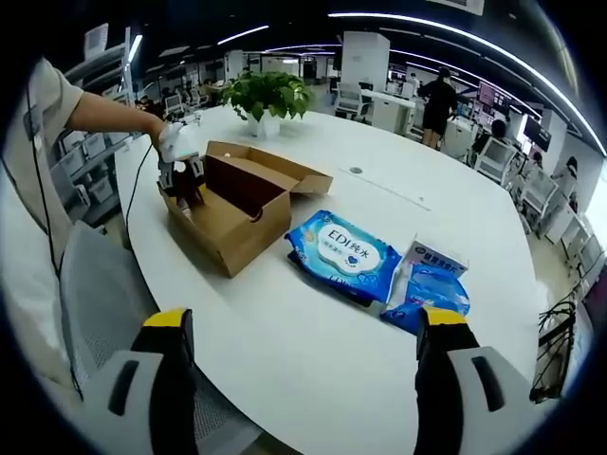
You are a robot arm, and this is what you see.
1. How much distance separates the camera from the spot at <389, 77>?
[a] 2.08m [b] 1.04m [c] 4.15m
c
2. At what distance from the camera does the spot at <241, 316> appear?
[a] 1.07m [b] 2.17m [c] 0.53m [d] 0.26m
d
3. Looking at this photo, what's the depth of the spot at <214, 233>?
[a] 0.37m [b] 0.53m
a
